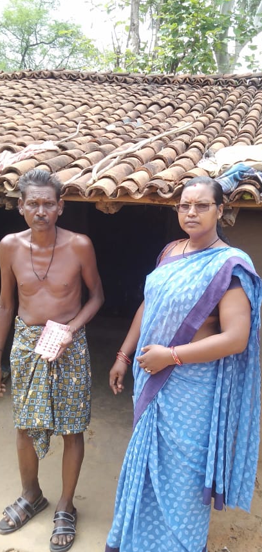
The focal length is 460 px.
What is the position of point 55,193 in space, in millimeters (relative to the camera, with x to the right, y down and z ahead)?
(-394, -430, 2412)

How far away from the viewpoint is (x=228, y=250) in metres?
2.03

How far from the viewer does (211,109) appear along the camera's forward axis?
5.10 m

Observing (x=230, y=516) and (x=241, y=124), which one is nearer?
(x=230, y=516)

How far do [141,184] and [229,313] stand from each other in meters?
0.93

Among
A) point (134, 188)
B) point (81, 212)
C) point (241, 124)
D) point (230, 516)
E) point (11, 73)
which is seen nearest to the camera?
point (134, 188)

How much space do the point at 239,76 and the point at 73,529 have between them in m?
6.33

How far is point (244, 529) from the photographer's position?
112 inches

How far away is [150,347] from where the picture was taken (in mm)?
2076

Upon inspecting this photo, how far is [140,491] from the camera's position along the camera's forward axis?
7.10 ft

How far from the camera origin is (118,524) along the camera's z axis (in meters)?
2.31

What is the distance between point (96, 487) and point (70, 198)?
1.94 m

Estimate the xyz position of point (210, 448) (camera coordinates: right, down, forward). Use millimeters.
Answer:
(367, 792, 2091)

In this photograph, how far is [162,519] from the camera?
222 cm

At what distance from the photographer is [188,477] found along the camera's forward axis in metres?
2.15

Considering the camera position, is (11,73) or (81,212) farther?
(11,73)

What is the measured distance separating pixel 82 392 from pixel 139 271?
12.5ft

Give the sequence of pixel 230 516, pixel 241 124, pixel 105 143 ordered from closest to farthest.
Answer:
pixel 230 516 < pixel 105 143 < pixel 241 124

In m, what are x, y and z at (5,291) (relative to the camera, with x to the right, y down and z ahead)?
(-0.73, 0.09, 2.67)

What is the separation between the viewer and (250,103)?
5.55 meters

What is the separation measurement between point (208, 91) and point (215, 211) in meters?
4.66

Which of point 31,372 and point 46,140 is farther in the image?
point 46,140

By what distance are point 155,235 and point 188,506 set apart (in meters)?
4.14
